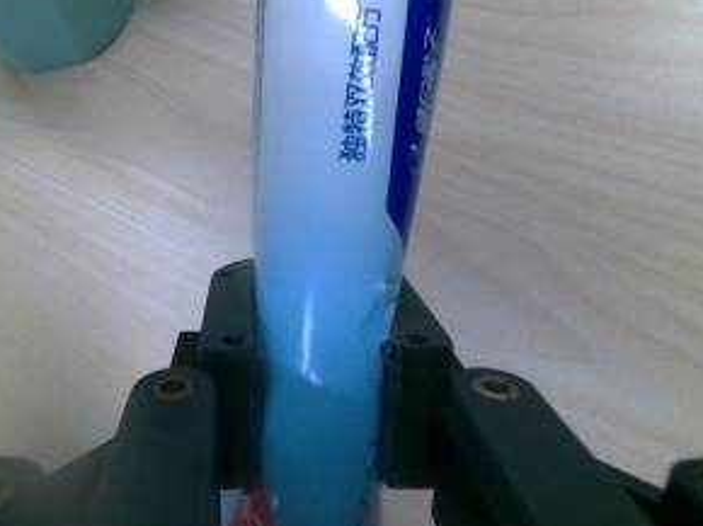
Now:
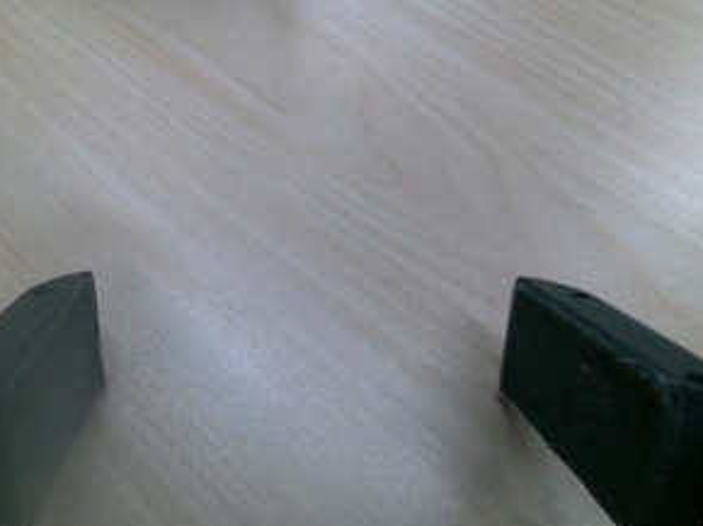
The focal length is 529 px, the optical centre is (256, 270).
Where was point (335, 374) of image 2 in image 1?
hidden
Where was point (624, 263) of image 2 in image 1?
[457, 255]
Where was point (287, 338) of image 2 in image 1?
hidden
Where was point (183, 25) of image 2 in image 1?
[136, 155]
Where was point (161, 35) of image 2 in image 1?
[123, 167]
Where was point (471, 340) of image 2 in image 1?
hidden
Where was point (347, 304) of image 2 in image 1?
hidden
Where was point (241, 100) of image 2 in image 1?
[188, 204]
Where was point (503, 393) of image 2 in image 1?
[385, 365]
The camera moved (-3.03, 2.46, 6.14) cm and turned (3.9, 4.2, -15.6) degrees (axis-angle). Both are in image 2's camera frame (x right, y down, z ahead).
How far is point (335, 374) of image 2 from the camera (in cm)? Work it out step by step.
Match in image 1: hidden, so can't triangulate
Depth ≈ 10.3 cm
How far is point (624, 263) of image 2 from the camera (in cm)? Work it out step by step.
Match in image 1: (457, 255)
Lens distortion: small
With the camera's turn undone = (457, 255) rotated by (-3.9, -4.2, 15.6) degrees = (407, 339)
Shift in x = 407 - 624 = -217 px
Pixels from centre = 407 - 256 = 151 px
Depth = (focal length * move right - pixels from centre * move ahead) / shift = (529 * (-3.03) - 151 * 6.14) / (-217) = (-1602.87 - 927.14) / (-217) = -2530.01 / (-217) = 11.7 cm
